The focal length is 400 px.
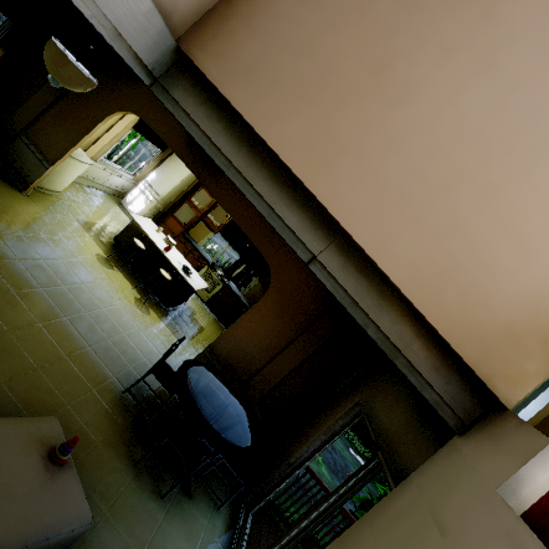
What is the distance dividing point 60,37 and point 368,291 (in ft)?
25.0

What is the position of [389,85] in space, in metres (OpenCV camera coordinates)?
(0.44, -0.73, 1.47)

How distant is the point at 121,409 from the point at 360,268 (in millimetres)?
4279

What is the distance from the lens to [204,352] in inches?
258

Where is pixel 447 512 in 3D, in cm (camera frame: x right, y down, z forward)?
(56, 75, 133)

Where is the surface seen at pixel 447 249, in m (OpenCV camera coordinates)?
(0.65, -0.10, 1.48)

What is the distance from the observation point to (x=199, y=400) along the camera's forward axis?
6.60 meters

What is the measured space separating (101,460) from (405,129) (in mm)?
4175

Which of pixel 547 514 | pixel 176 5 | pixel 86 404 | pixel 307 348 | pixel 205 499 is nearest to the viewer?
pixel 547 514

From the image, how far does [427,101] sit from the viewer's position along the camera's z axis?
1.46m

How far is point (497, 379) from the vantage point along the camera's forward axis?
149cm

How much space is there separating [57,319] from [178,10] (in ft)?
15.2

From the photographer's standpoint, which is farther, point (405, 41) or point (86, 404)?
point (86, 404)

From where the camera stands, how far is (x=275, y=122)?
1510 millimetres

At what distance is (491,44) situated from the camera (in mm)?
1439

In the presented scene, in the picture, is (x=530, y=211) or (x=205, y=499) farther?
(x=205, y=499)

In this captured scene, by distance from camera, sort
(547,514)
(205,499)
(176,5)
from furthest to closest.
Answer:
(205,499), (176,5), (547,514)

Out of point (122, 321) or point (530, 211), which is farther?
point (122, 321)

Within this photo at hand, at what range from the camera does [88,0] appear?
3.65 ft

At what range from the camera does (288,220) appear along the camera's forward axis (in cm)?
160

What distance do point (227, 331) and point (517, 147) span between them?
18.1 ft

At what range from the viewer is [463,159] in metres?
1.46

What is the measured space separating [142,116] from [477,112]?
6.22 meters
